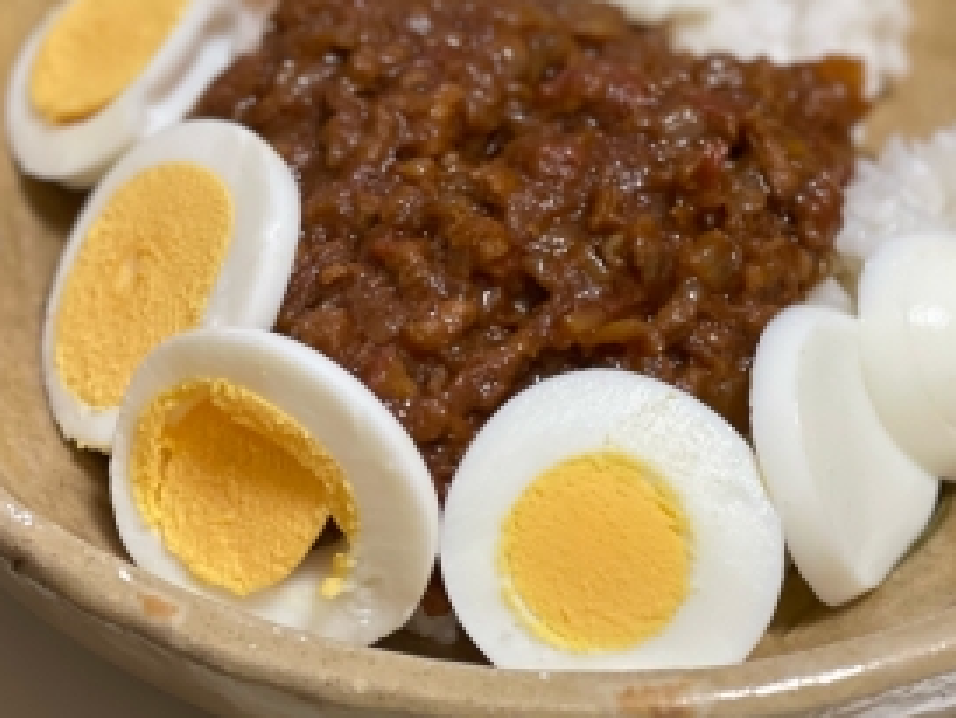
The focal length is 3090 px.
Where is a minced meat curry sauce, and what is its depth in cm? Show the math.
Pixel: (534, 190)
Edge pixels: (197, 113), (835, 232)
Span in pixels = √((835 - 197)² + (232 - 113)²) = 649 px
Actual span ≈ 9.6 cm
Distance = focal length × actual span / span in pixels = 3090 × 9.6 / 649 = 45.7 cm
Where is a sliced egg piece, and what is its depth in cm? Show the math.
Pixel: (611, 530)
Edge pixels: (446, 506), (782, 558)
Span in pixels = √((782 - 446)² + (558 - 506)²) = 340 px
Actual span ≈ 4.6 cm
Distance = focal length × actual span / span in pixels = 3090 × 4.6 / 340 = 41.8 cm
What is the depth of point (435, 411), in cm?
43.0
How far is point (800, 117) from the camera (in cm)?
48.0
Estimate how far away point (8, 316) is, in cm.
46.1
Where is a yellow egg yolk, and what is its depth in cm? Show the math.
Pixel: (141, 278)
Edge pixels: (71, 394), (204, 166)
Span in pixels = √((204 - 71)² + (394 - 166)²) = 264 px
Actual span ≈ 3.8 cm
Distance = focal length × actual span / span in pixels = 3090 × 3.8 / 264 = 44.5 cm
